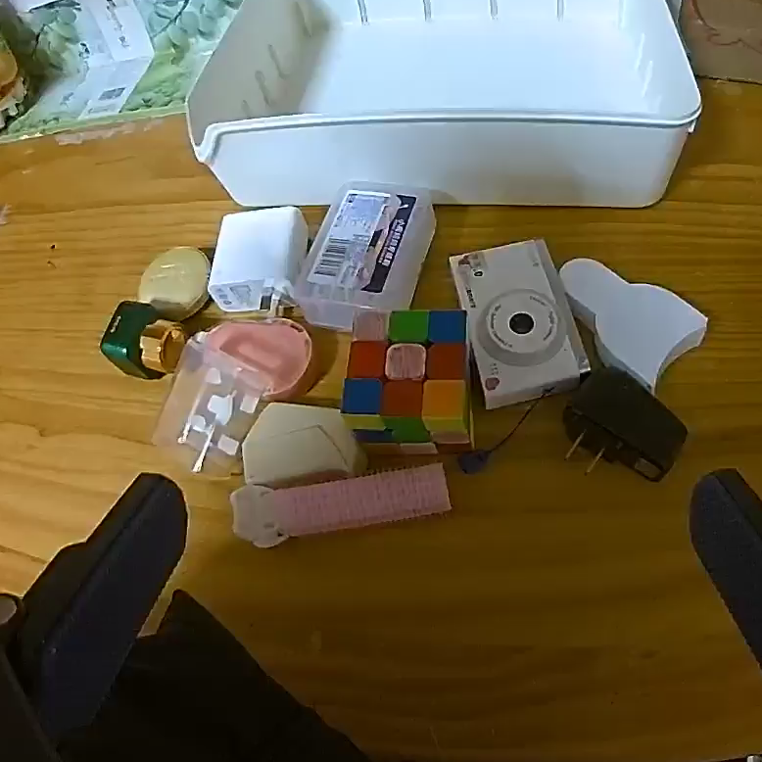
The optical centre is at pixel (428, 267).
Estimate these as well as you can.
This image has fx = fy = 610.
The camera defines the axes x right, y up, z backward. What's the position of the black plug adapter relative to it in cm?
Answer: 8.3, -5.5, -27.6
